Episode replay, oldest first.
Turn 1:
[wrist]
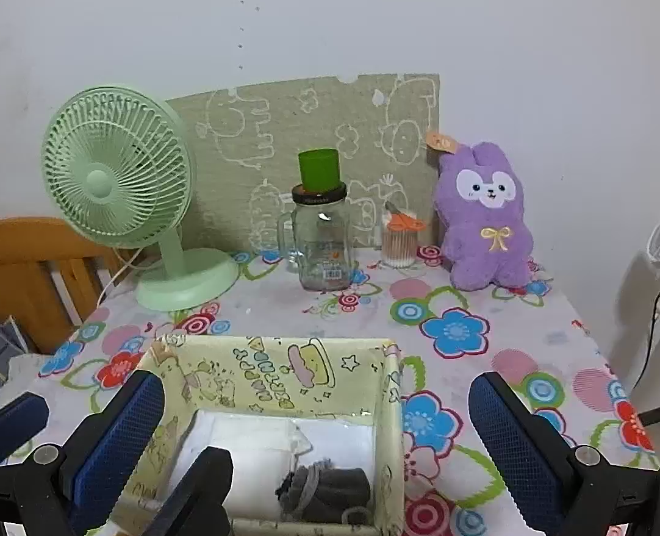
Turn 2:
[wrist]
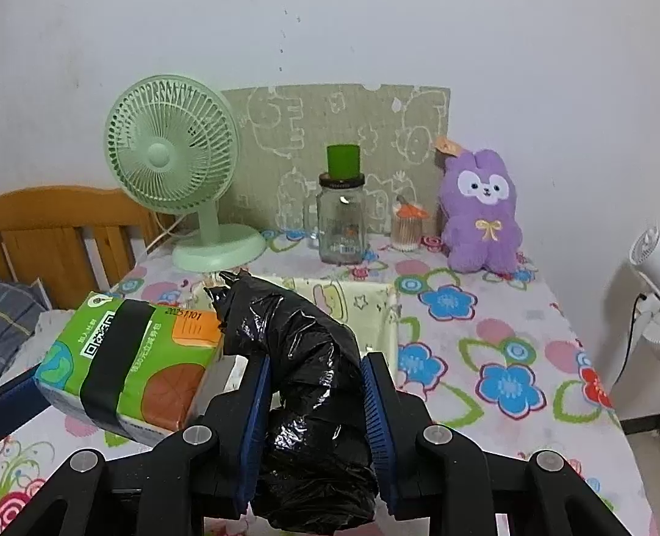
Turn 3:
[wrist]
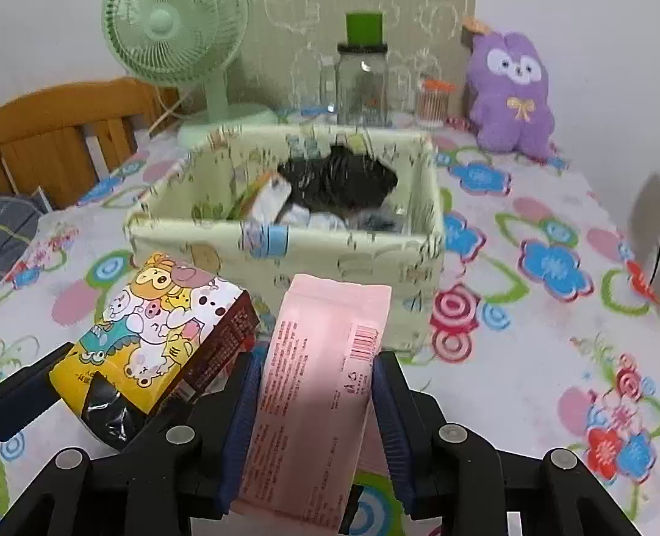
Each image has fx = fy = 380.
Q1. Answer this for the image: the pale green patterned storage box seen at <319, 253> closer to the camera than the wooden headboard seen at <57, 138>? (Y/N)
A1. Y

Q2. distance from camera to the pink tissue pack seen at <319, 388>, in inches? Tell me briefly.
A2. 4.6 inches or so.

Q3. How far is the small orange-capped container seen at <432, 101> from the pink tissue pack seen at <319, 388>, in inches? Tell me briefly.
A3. They're about 21.0 inches apart.

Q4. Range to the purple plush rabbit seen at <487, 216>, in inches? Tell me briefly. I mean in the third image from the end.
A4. Estimated at 18.6 inches.

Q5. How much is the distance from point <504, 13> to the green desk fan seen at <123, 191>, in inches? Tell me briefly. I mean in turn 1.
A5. Estimated: 23.5 inches.

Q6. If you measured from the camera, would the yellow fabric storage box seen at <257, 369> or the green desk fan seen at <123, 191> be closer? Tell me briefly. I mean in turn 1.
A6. The yellow fabric storage box sits closer.

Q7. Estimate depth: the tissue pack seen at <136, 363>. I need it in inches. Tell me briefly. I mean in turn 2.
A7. Roughly 4.7 inches from the viewpoint.

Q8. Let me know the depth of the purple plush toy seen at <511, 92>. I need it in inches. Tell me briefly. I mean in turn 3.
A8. It's roughly 18.0 inches from the lens.

